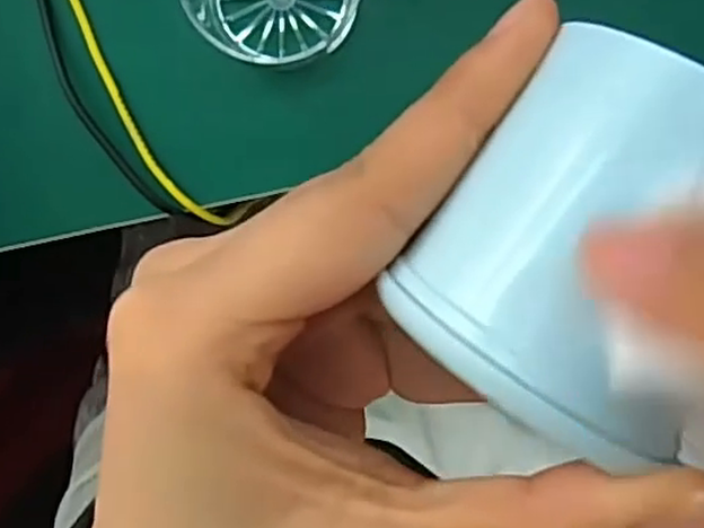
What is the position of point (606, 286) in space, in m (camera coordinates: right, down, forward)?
(0.033, 0.002, 0.108)

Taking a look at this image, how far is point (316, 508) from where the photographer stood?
0.14m

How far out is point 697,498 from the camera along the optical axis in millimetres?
120

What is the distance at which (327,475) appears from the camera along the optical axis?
13.8 cm

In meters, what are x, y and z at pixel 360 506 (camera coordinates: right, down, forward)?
(0.001, 0.039, 0.138)

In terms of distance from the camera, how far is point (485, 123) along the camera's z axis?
0.13 metres

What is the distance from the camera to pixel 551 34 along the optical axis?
0.13m

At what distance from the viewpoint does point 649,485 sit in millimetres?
122

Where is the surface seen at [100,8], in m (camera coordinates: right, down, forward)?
(-0.096, -0.098, 0.298)

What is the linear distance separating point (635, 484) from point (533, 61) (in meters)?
0.07

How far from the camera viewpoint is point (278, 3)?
293mm

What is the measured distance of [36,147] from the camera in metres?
0.33

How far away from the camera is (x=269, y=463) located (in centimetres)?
13.4
